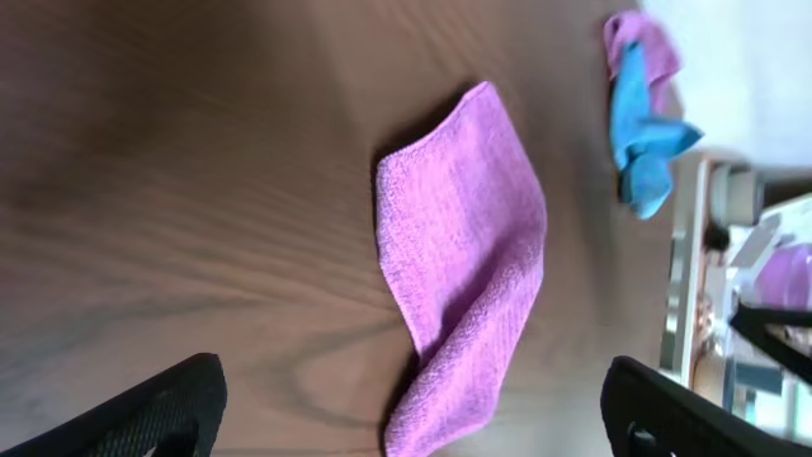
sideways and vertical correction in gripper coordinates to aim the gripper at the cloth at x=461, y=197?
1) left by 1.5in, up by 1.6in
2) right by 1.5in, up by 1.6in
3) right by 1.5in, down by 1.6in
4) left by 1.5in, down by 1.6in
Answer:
3
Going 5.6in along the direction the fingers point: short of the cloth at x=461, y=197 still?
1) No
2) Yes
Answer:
2
